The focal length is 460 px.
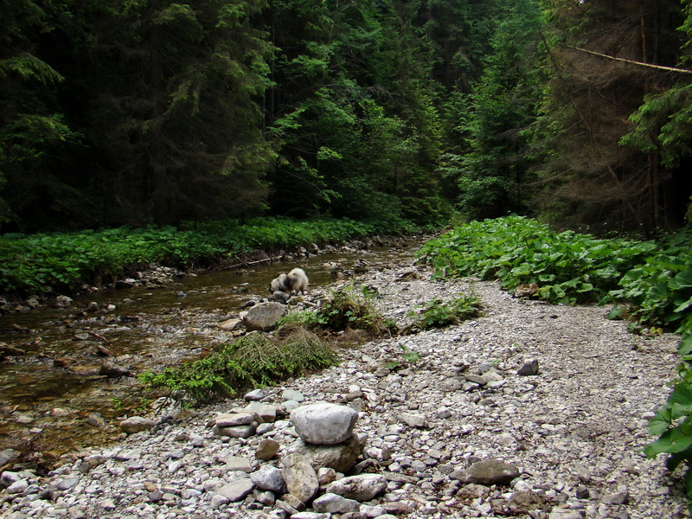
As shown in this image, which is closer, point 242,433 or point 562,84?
point 242,433

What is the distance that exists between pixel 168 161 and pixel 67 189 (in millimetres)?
2934

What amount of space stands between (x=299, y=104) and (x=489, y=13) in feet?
121

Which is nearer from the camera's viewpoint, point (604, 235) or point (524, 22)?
point (604, 235)

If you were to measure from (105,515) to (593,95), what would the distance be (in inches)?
470

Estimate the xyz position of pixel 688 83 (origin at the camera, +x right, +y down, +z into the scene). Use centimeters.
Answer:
(580, -298, 787)

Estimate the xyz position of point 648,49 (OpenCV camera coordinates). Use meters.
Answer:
(6.22, -4.32, 9.54)

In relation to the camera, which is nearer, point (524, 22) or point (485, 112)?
point (485, 112)

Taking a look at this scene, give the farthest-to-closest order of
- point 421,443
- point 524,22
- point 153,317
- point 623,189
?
point 524,22, point 623,189, point 153,317, point 421,443

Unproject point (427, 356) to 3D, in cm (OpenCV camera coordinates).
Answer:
(79, 95, 448)

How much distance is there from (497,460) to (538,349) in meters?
2.02

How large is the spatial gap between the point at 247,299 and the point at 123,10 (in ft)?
33.3

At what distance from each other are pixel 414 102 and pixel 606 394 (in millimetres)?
27199

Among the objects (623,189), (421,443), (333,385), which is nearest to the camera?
(421,443)

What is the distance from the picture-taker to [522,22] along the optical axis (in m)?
30.9

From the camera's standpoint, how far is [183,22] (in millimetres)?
13543

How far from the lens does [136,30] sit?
1392 cm

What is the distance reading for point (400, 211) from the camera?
80.8ft

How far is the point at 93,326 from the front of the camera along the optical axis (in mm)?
6601

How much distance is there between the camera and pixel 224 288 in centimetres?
966

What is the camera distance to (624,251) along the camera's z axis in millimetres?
6017

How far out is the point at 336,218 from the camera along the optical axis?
862 inches

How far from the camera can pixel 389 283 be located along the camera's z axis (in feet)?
30.0
